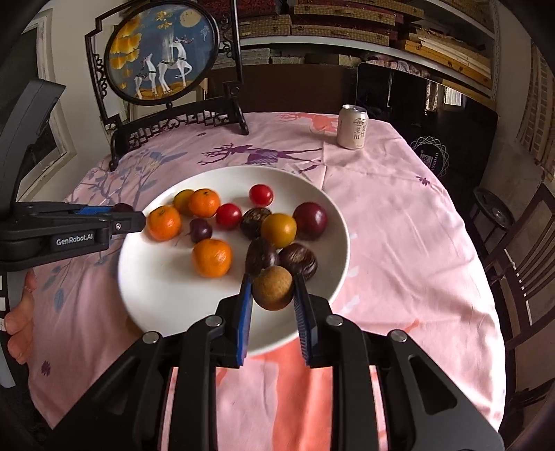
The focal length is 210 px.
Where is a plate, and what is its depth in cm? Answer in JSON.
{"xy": [164, 295], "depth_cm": 19.3}
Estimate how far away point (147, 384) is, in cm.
4.0
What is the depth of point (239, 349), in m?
0.065
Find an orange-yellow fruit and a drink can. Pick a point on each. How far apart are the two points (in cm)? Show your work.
Orange-yellow fruit: pixel (212, 259), depth ≈ 18.7 cm
Drink can: pixel (353, 118), depth ≈ 36.7 cm
Gap across the image ≈ 32.6 cm
Depth gap = 36.7 - 18.7 = 18.0 cm
Distance = sqrt(gap across the image^2 + depth gap^2) = sqrt(32.6^2 + 18.0^2) = 37.2 cm
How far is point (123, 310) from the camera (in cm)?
18.2
